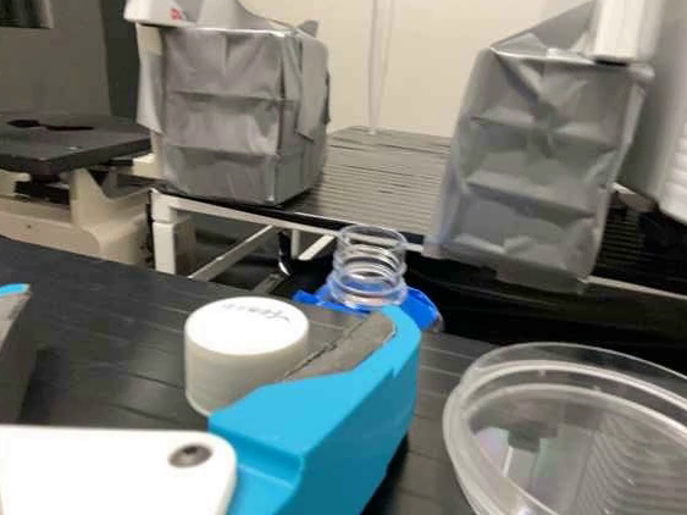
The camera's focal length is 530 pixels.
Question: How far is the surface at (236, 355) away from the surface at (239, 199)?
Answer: 23.5 cm

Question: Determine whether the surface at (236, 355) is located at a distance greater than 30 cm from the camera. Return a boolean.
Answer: false

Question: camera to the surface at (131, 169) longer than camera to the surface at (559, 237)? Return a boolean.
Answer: true

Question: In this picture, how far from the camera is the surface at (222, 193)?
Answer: 38.1 cm

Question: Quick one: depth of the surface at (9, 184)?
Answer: 48.9 cm

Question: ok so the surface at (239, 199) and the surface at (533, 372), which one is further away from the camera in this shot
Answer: the surface at (239, 199)

